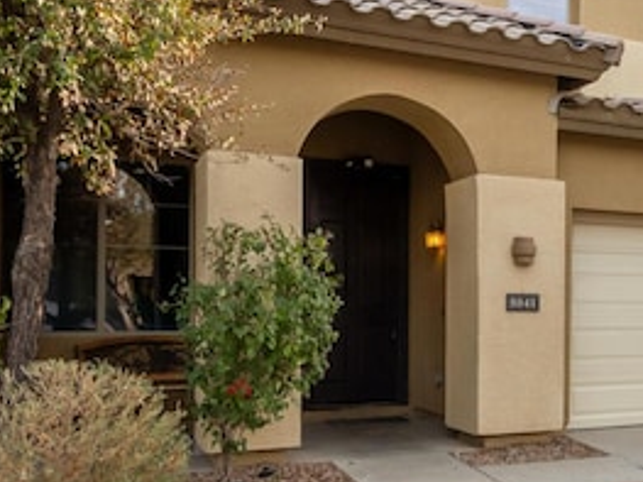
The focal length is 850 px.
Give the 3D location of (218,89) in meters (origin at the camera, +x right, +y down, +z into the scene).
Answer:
(-0.73, -1.13, 6.38)

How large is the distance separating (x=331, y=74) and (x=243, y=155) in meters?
1.09

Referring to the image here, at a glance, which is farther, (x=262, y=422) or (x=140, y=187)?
(x=140, y=187)

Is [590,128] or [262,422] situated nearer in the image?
[262,422]

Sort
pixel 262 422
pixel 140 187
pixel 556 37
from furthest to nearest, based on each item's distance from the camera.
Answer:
pixel 140 187
pixel 556 37
pixel 262 422

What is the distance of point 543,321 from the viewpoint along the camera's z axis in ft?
26.9

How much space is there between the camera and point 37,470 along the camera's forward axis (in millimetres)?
4007

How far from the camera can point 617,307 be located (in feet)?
30.0

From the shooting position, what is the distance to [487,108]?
26.5 feet

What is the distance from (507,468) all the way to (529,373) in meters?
1.02

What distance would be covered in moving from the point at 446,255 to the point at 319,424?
7.69 ft

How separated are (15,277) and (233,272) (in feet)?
6.04

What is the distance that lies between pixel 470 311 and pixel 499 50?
2.53 meters

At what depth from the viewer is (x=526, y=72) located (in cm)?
811

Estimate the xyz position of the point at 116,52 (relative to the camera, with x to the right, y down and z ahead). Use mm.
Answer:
(-1054, -997, 4593)

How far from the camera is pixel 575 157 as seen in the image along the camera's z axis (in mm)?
8720

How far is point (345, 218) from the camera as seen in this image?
1027cm

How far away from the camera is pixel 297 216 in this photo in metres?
7.46

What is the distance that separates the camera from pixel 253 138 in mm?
7329

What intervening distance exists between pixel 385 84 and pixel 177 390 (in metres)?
3.99

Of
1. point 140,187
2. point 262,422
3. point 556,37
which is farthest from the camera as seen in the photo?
point 140,187

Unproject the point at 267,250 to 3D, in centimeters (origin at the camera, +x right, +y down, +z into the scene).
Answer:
(-39, 6, 677)
